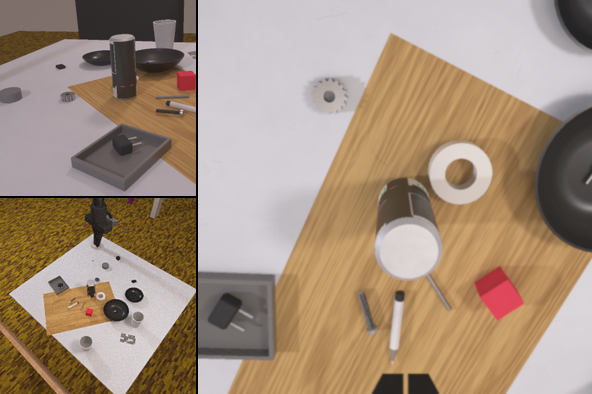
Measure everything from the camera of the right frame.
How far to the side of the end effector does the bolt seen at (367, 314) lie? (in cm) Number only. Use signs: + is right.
-4.3
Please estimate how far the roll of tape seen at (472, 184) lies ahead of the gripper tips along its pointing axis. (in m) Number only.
0.352
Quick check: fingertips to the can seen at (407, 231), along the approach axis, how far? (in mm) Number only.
235
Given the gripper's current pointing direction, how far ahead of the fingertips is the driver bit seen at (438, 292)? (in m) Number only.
0.373
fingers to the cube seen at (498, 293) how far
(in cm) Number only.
38.1
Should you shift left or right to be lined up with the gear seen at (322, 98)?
left
